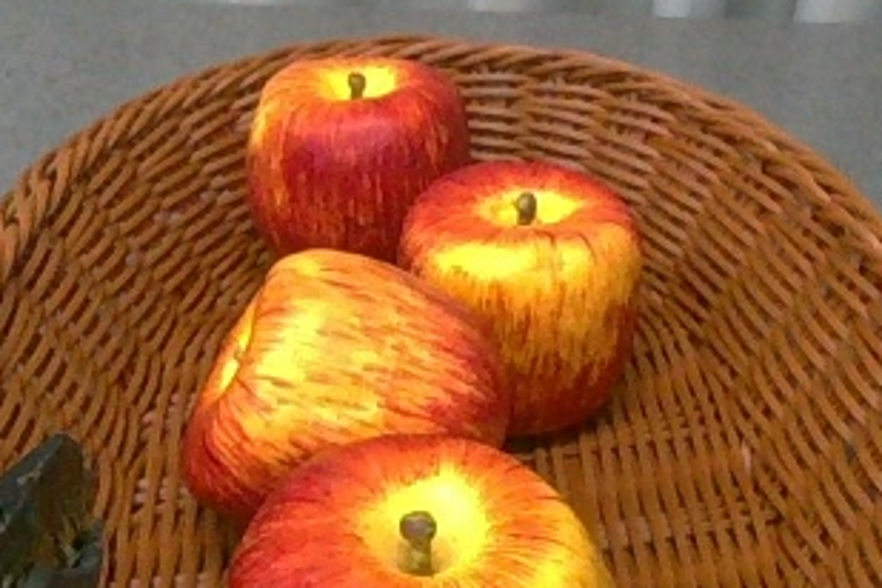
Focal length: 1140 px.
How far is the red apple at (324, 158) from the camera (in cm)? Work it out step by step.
Actual size ~ 6.5 cm
Edge pixels: (246, 158), (466, 158)
Apparent size = 466 - 246 = 220 px
Distance from the camera = focal length * actual size / apparent size = 1140 * 6.5 / 220 = 33.7 cm
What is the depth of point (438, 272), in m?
0.286
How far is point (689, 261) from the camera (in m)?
0.359
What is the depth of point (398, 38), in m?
0.410
